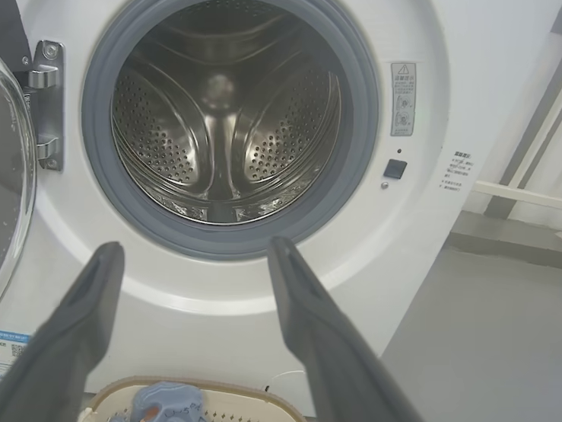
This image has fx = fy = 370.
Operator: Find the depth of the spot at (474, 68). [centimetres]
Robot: Approximately 42.7 centimetres.
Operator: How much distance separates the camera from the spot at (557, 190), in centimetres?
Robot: Around 160.2 centimetres.
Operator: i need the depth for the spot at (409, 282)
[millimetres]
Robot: Close to 545 millimetres.
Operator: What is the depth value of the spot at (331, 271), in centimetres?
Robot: Around 53.2 centimetres.
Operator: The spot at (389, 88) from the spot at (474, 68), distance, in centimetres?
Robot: It comes to 8.2 centimetres.
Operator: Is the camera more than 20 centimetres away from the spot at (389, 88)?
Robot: yes
